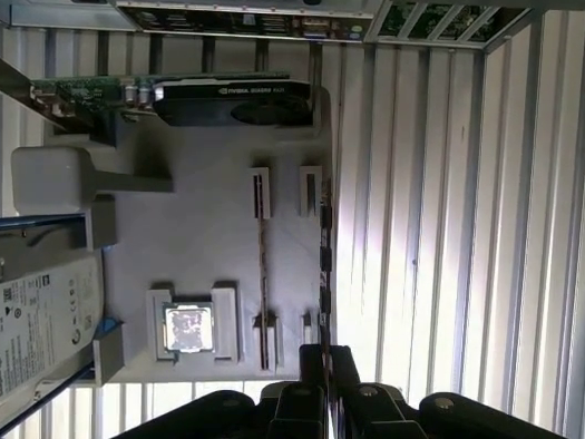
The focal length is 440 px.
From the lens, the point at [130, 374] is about 330 mm away.
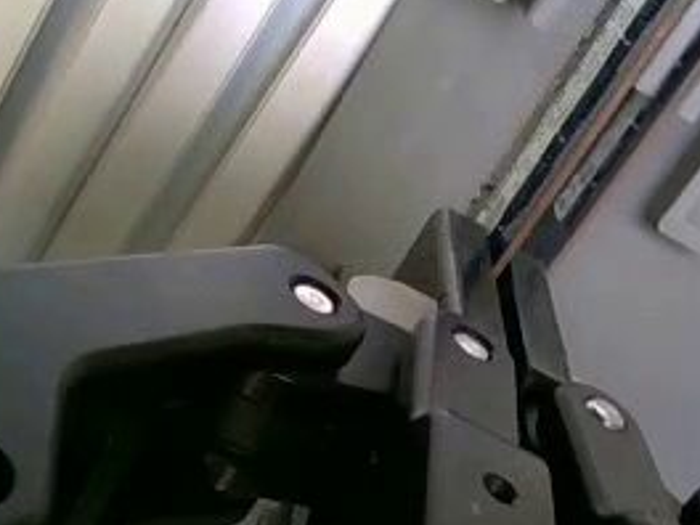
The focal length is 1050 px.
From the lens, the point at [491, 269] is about 151 mm away.
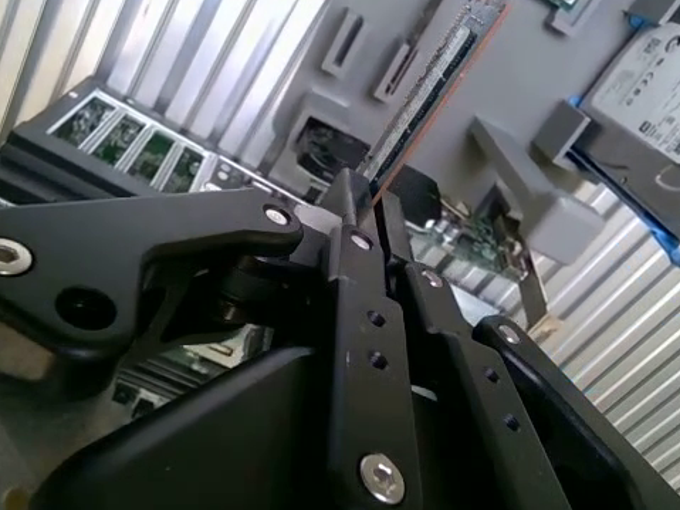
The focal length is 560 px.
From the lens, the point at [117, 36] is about 337 mm away.
